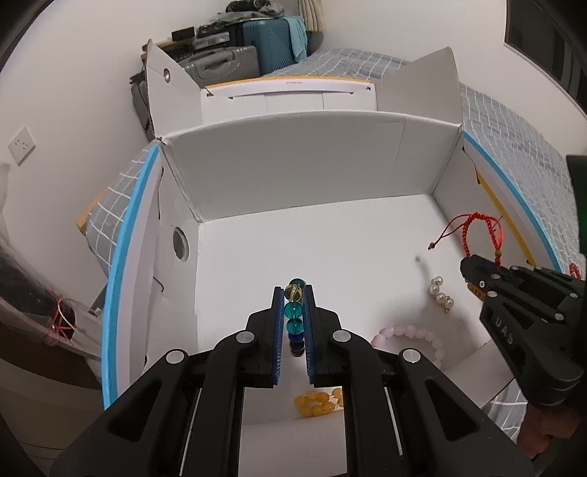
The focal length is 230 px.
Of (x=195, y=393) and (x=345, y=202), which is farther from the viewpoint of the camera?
(x=345, y=202)

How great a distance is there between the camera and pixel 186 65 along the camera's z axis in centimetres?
47.4

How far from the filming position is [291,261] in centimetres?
23.2

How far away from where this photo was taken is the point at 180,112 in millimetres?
222

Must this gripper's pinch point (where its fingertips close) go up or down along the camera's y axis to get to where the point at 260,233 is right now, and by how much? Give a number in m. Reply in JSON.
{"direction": "up", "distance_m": 0.043}

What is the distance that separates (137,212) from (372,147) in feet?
0.729

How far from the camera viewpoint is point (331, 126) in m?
0.189

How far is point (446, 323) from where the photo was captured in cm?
18.6

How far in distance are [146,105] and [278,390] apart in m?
0.827

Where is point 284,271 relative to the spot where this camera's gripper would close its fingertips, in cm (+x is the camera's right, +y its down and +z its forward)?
(-0.8, -0.5, 9.5)

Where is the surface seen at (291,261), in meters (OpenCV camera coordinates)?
(0.000, 0.020, 0.232)

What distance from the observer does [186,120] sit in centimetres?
24.7

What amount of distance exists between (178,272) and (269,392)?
0.437ft

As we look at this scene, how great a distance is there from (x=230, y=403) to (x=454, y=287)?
0.848 feet

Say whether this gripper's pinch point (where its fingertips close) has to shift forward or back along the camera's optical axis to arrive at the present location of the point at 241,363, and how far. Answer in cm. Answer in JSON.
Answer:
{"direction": "back", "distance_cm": 6.3}

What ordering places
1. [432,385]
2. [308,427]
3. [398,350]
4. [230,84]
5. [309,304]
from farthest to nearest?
[230,84], [398,350], [308,427], [309,304], [432,385]

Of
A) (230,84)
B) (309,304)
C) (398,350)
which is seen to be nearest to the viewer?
(309,304)

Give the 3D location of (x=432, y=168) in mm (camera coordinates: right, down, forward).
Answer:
(185, -96, 246)

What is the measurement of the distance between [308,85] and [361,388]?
453 millimetres

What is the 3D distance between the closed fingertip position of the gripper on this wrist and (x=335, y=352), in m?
0.060

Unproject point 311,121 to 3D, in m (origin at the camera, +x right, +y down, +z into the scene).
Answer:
(0.017, -0.107, 0.182)

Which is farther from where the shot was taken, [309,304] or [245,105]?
[245,105]

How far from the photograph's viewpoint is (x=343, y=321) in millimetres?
196

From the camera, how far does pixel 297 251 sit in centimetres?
23.8

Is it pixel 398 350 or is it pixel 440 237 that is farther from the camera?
pixel 440 237

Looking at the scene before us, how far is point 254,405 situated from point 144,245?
0.156 meters

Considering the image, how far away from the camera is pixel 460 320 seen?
0.185m
